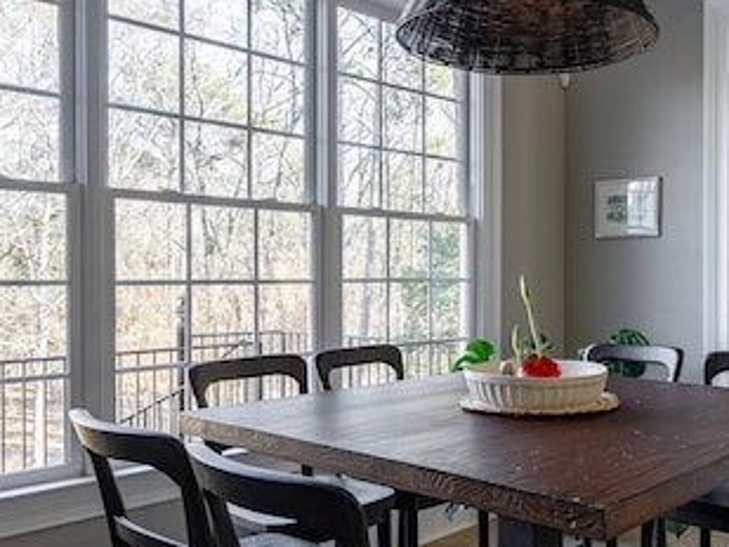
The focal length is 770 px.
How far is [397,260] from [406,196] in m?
0.30

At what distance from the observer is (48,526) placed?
2557mm

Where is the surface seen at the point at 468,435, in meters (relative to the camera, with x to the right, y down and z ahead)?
(0.22, 0.34, 1.58)

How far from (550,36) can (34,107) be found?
1632 millimetres

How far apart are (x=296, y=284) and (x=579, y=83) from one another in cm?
206

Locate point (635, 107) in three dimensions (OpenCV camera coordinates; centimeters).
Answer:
(144, -88, 394)

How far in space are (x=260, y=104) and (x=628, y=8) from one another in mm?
1812

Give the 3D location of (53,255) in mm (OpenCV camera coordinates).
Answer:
(-969, -53, 2656)

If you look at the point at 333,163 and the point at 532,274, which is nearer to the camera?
the point at 333,163

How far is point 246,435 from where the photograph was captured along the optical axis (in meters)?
1.72

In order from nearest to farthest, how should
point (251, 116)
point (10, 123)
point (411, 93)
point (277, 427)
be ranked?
point (277, 427) → point (10, 123) → point (251, 116) → point (411, 93)

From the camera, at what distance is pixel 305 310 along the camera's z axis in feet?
10.7

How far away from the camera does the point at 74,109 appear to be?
2693 mm

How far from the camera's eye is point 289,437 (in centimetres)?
162

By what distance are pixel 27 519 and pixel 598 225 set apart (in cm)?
295

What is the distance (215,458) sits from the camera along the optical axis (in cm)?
118

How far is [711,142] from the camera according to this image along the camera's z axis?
3.61m

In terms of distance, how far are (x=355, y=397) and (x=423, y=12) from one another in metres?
1.03

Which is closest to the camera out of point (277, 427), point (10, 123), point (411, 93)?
point (277, 427)

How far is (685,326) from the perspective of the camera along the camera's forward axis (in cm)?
371

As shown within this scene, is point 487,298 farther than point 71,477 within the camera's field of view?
Yes

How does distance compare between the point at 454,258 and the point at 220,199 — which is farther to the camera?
the point at 454,258

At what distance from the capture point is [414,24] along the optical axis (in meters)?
1.91
